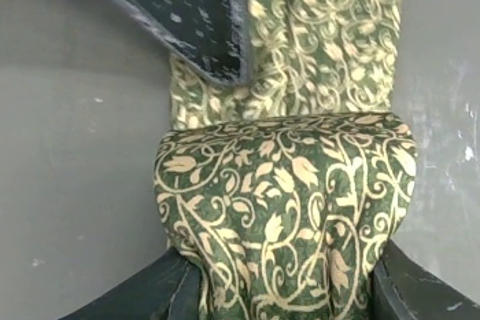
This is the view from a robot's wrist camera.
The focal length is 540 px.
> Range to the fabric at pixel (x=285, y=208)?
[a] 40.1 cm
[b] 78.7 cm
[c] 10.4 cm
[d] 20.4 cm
[c]
